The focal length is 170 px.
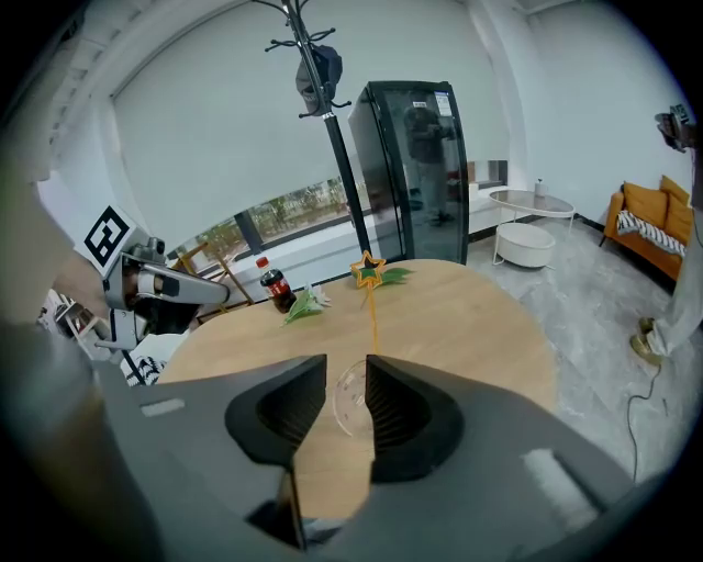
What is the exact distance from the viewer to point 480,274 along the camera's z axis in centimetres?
34.3

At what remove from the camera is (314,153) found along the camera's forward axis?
0.951 m

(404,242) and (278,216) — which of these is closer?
(404,242)

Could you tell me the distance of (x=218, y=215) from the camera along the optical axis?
3.326ft

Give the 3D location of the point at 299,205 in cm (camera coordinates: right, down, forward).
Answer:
(-40.6, -53.2, 126.6)

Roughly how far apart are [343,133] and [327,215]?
0.636 meters

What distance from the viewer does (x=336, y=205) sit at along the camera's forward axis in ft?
4.318

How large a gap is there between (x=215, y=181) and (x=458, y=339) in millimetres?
1506

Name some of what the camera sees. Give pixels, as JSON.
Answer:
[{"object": "big window", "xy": [276, 210]}]

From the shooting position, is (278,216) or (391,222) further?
(278,216)

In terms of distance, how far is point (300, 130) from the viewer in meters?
0.859

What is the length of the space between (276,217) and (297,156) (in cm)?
52.8

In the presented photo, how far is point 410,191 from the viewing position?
600mm

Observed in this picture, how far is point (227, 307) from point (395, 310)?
3.981 ft

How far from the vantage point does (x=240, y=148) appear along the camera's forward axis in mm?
836

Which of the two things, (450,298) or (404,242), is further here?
(404,242)

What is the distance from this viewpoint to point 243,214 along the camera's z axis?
3.617 feet

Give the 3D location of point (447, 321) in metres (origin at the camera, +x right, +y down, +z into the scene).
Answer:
(0.185, 0.094, 0.279)
